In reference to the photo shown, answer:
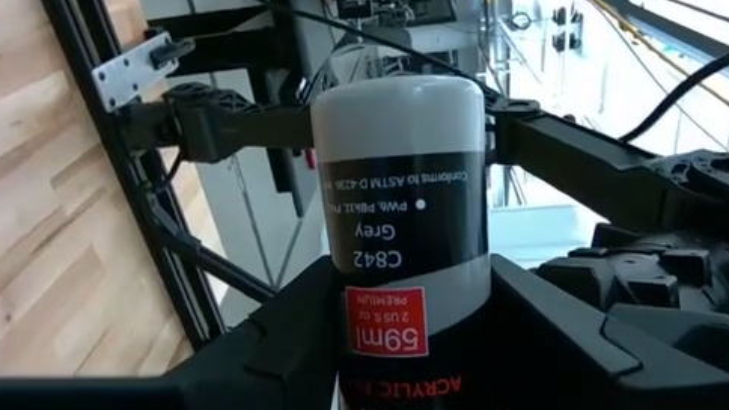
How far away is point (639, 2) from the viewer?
250.0 cm

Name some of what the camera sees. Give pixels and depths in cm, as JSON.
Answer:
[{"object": "grey paint bottle", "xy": [401, 238], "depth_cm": 8.0}]

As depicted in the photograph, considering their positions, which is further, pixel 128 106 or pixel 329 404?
pixel 128 106

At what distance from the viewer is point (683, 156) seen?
0.26 meters

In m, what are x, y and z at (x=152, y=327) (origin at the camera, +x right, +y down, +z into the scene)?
(-0.277, 0.160, 0.643)

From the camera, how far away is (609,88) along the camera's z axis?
14.633 feet

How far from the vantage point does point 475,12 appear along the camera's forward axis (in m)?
4.98

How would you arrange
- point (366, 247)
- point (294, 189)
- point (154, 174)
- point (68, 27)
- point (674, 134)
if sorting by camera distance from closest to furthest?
point (366, 247) → point (68, 27) → point (154, 174) → point (294, 189) → point (674, 134)

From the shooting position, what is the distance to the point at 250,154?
3.19 metres

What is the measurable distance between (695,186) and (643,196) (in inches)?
1.14

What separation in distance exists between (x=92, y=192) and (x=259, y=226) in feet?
9.00

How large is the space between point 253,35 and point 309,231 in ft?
10.73

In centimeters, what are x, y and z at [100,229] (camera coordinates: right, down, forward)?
(-29.9, 2.8, 55.2)

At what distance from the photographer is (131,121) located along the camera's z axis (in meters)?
0.56

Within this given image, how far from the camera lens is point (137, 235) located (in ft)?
2.04

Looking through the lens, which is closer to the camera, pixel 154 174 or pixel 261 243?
pixel 154 174

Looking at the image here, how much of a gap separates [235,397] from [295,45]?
0.99m

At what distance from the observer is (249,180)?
3134 mm
